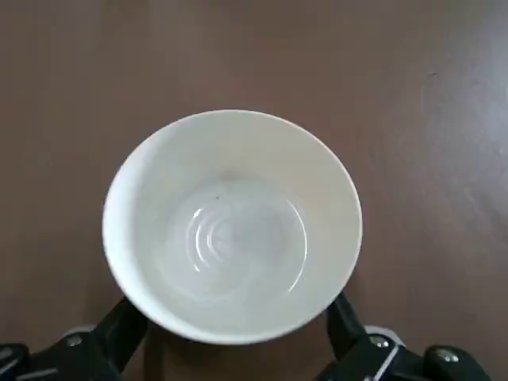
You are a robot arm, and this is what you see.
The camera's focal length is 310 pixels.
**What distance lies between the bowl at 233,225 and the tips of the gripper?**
Approximately 4.5cm

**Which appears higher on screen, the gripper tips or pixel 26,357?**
The gripper tips

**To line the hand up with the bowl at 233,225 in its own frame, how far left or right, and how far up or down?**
0.5cm left, 2.8cm up

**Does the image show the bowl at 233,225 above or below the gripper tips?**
Above

